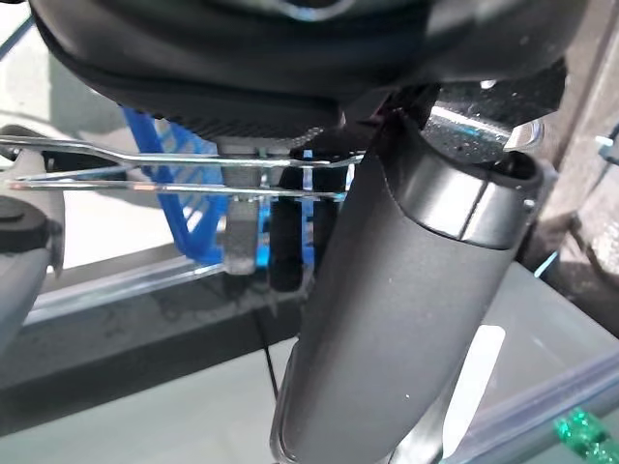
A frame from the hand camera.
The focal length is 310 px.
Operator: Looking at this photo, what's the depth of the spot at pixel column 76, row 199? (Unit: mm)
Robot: 539 millimeters
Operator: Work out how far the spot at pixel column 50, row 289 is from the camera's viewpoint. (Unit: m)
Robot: 0.573 meters
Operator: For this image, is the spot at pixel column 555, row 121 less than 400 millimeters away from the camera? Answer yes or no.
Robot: No
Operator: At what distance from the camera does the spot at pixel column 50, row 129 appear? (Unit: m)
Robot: 0.477 meters
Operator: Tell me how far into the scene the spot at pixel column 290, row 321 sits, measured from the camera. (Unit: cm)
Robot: 71.4 centimeters
